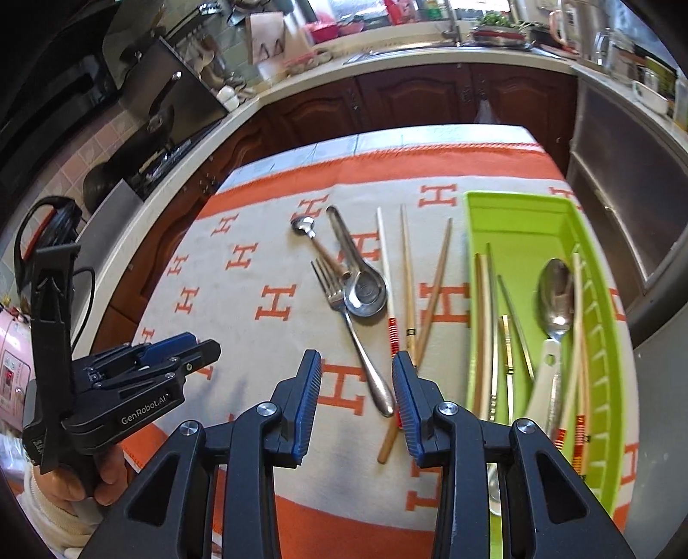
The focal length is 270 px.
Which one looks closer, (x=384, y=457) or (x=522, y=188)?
(x=384, y=457)

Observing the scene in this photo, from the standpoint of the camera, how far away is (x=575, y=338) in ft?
0.491

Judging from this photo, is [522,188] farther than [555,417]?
Yes

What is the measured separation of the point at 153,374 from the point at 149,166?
0.940 meters

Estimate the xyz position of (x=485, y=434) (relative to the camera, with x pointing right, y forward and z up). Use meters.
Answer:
(0.043, 0.071, -0.047)

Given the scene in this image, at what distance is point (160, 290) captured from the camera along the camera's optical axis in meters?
0.392

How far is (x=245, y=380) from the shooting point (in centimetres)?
23.8

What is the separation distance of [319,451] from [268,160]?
0.591 metres

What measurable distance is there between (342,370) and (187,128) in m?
1.066

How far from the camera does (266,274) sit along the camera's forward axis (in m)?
0.310

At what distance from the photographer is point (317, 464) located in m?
0.179

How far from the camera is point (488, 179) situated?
0.292m

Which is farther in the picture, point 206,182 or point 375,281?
point 206,182

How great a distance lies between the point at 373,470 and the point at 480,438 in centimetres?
13.9

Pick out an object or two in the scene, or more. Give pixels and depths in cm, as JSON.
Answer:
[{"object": "chopsticks", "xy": [406, 275], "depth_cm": 24.4}, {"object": "white spoon", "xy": [546, 374], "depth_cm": 14.9}, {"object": "metal spoon", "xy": [557, 296], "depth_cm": 16.7}, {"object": "green tray", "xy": [516, 210], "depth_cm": 21.8}, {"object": "fork", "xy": [353, 327], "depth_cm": 23.4}]

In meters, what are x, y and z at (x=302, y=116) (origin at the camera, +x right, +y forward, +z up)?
(-0.192, 0.782, 0.639)

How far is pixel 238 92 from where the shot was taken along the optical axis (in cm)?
77.9

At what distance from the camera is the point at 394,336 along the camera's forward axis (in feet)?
0.696
